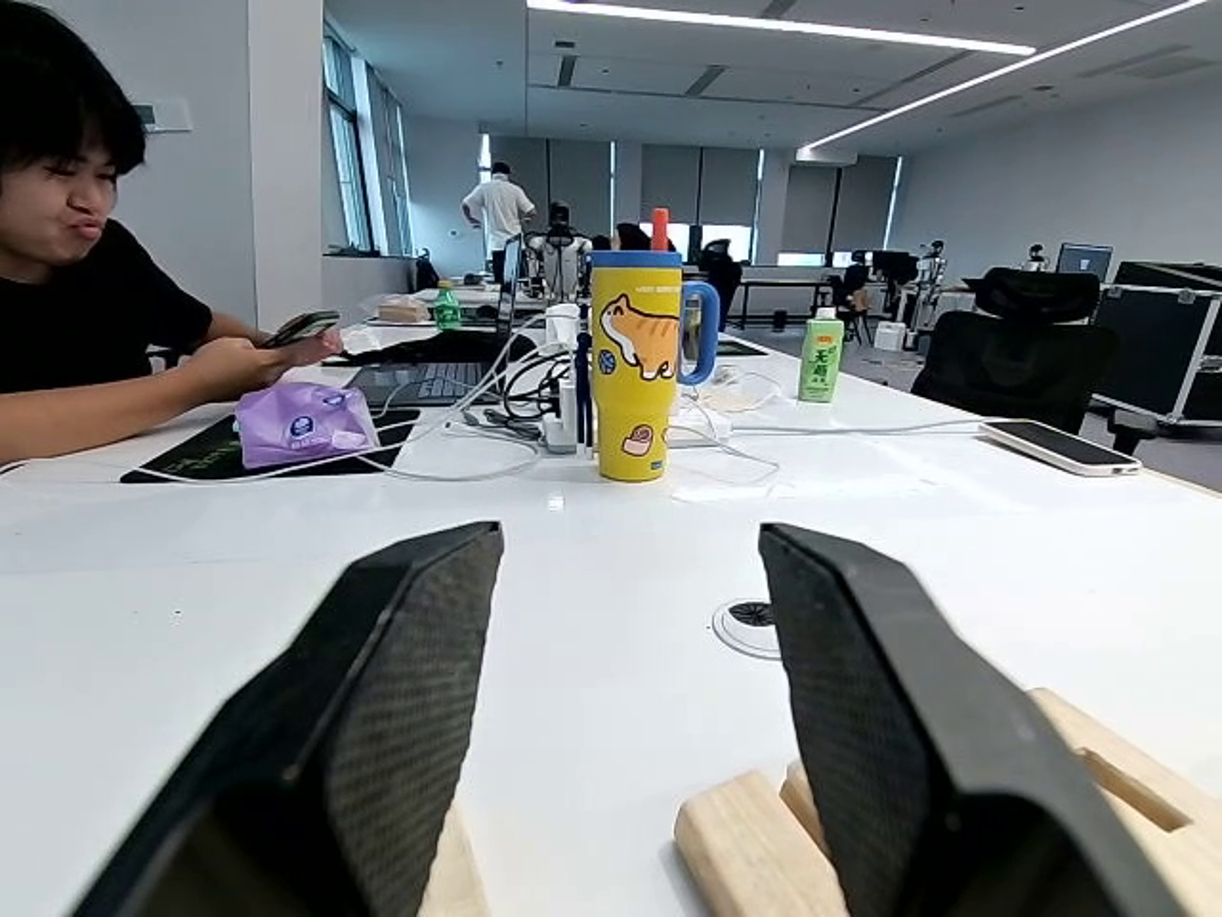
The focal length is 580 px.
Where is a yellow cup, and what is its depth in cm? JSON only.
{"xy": [642, 291], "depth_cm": 50.2}
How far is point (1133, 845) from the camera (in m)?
0.045
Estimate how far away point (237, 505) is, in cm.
49.5
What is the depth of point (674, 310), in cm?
51.8
